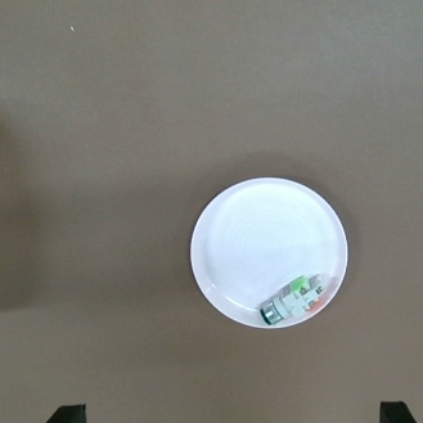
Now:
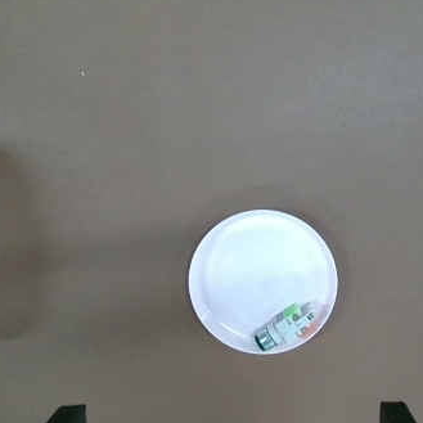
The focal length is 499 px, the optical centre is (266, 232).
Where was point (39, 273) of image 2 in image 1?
[33, 244]
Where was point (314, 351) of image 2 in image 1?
[322, 326]
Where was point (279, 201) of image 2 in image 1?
[287, 168]
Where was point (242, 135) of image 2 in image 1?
[247, 96]
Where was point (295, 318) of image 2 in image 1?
[302, 291]
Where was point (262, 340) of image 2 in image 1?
[268, 313]
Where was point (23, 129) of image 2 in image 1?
[10, 90]
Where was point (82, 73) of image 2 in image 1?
[72, 28]
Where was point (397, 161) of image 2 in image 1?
[415, 125]
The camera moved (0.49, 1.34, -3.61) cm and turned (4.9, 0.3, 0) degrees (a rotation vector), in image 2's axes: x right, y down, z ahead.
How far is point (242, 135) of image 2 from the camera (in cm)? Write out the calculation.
In image 1: (247, 96)
Lens distortion: small
Without the rotation = (247, 96) rotated by (-4.9, -0.3, 0) degrees = (245, 141)
Disparity in y = 141 - 135 = 6 px, too small to triangulate
Depth by eye ~ 60.6 cm
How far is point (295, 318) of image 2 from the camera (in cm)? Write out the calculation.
In image 1: (302, 291)
Lens distortion: small
Without the rotation = (302, 291) rotated by (-4.9, -0.3, 0) degrees = (300, 335)
Disparity in y = 335 - 318 = 17 px
Pixels from centre = 335 - 232 = 103 px
Depth = (focal length * move down - pixels from centre * move ahead) / disparity = (499 * 1.34 - 103 * (-3.61)) / 17 = (668.66 - (-371.83)) / 17 = 1040.49 / 17 = 61.2 cm
